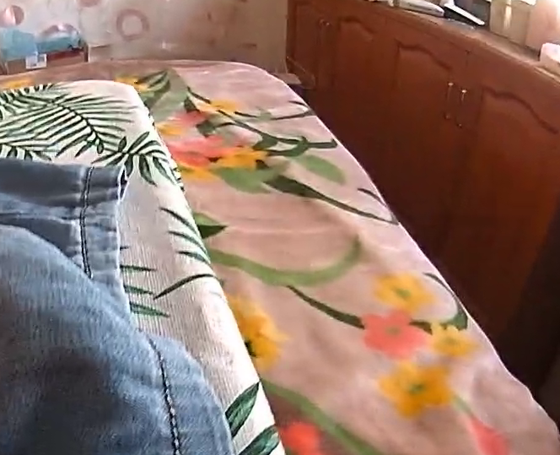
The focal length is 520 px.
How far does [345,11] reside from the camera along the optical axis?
1.676 m

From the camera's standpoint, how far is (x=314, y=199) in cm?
84.9

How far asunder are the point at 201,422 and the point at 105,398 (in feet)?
0.097

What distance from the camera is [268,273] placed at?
2.178ft

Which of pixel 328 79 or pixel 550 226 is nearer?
pixel 550 226

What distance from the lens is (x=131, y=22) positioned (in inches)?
73.51

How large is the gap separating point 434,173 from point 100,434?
1.357m

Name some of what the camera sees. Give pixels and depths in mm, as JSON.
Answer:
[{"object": "wooden cabinet", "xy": [465, 115], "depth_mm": 1239}, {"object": "floral blanket", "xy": [380, 302], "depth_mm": 651}]

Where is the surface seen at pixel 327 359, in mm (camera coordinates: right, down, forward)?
(54, 137, 554)

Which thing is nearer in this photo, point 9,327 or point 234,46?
point 9,327

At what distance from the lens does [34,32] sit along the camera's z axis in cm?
177.2

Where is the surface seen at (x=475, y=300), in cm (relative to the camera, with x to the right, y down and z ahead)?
(49.7, 15.3, 125.8)

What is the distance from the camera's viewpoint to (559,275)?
109.7 cm

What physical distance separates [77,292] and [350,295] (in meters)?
0.513

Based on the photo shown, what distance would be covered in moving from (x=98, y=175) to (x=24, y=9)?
1.838 m

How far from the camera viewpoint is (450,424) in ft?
1.663

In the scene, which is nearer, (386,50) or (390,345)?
(390,345)

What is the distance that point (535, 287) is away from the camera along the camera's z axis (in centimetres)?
110.1
